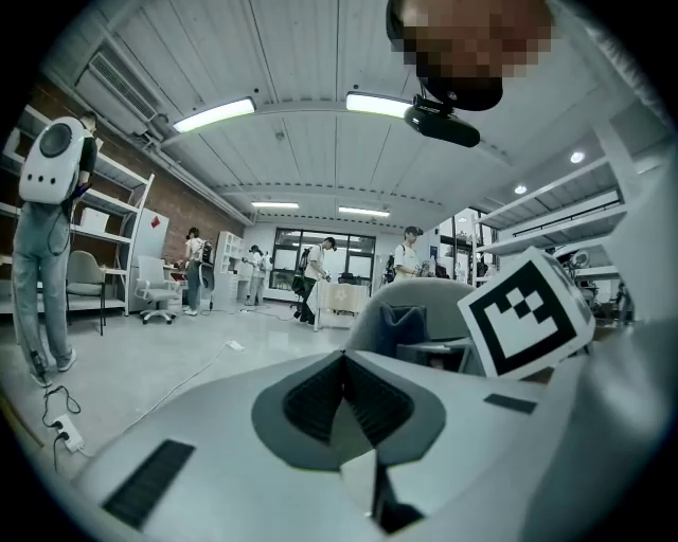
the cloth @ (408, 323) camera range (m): 0.2
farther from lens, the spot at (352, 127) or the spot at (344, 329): spot at (344, 329)
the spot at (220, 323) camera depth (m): 2.1
